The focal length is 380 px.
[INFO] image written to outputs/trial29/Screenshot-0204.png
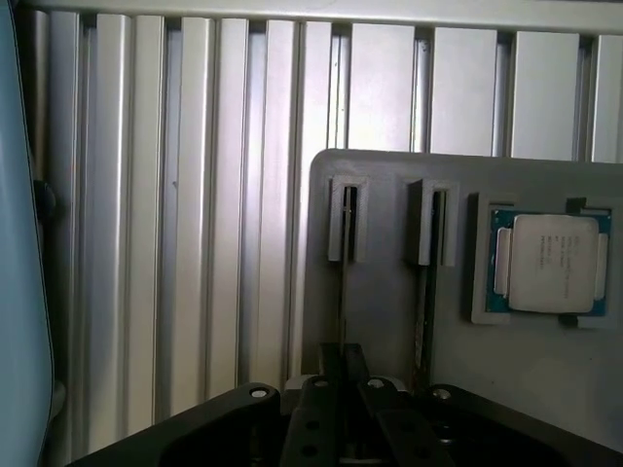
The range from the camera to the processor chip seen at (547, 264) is 163 millimetres.
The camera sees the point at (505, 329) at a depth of 176 millimetres.
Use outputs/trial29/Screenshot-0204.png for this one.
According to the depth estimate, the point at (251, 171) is 184 millimetres from the camera.
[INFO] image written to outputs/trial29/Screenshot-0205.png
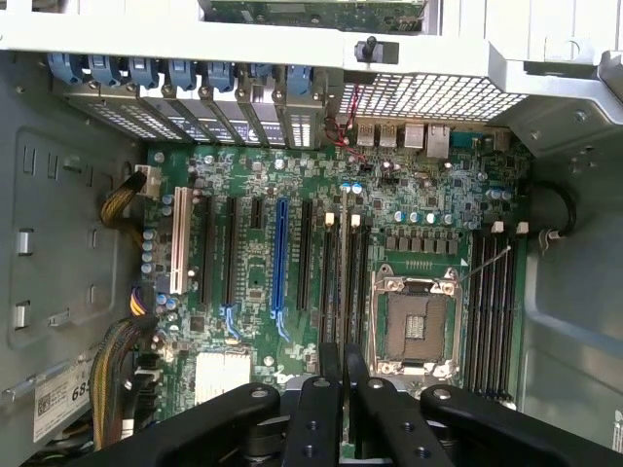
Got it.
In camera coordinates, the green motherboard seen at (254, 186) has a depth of 321 millimetres.
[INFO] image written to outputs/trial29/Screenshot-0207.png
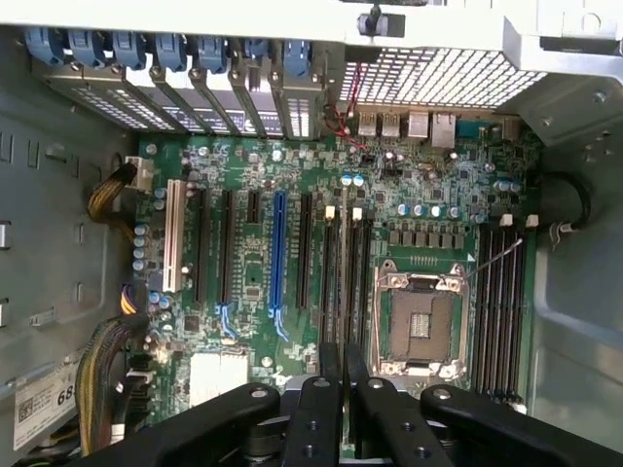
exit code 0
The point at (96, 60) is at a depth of 187 millimetres.
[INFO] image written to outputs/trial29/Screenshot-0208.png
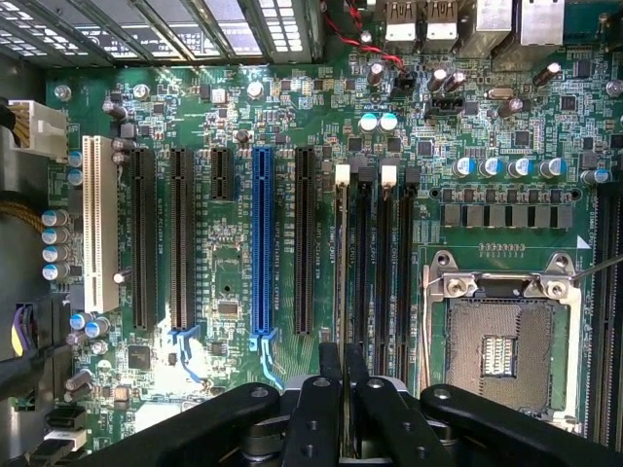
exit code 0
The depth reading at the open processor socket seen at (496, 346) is 186 millimetres.
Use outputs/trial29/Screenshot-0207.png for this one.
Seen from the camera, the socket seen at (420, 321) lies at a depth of 306 millimetres.
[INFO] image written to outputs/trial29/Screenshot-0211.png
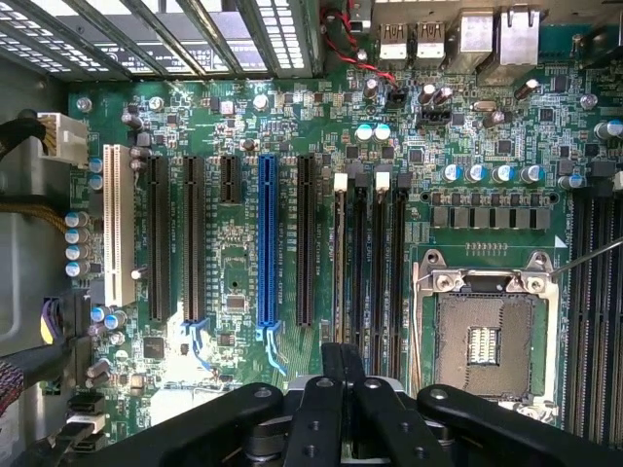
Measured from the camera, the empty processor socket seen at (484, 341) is 204 millimetres away.
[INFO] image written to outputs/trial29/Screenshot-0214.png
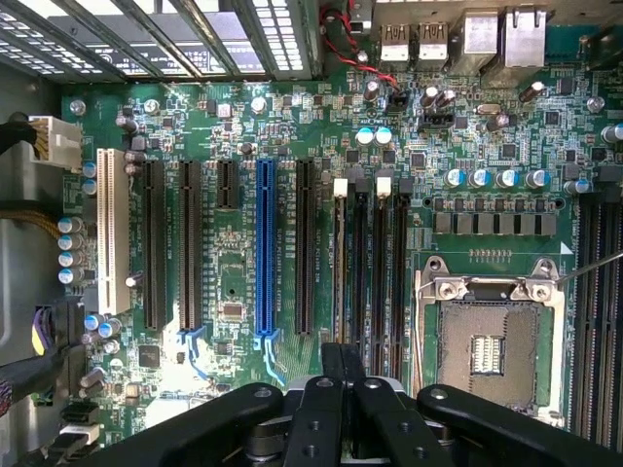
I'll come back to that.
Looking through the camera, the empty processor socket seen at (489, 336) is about 198 millimetres away.
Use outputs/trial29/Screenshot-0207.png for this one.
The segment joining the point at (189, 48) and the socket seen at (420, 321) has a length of 248 millimetres.
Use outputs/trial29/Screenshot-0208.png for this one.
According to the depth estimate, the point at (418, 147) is 186 millimetres from the camera.
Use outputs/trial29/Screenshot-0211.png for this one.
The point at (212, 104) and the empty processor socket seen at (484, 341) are 195 millimetres apart.
